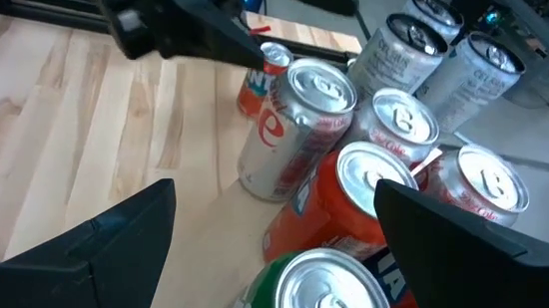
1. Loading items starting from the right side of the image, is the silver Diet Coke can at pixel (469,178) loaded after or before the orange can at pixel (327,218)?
Before.
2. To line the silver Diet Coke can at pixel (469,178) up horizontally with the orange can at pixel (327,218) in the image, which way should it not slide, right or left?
Right.
